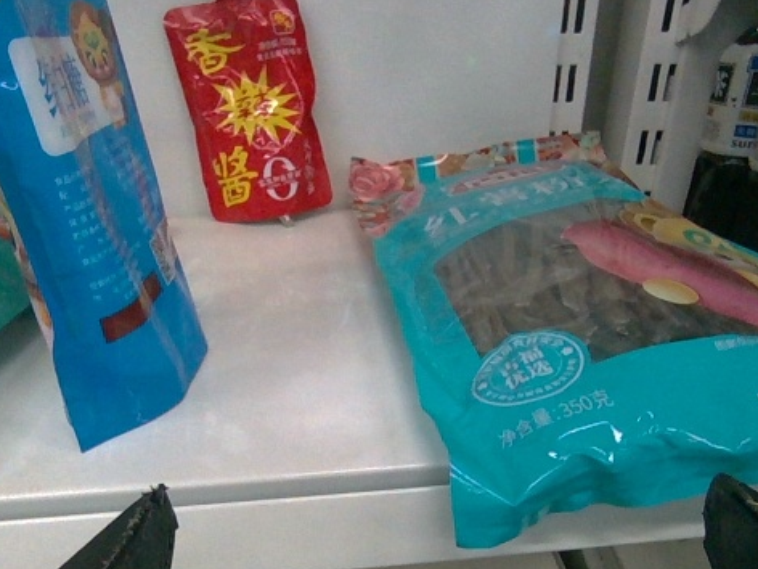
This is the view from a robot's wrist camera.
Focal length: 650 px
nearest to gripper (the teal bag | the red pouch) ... teal bag
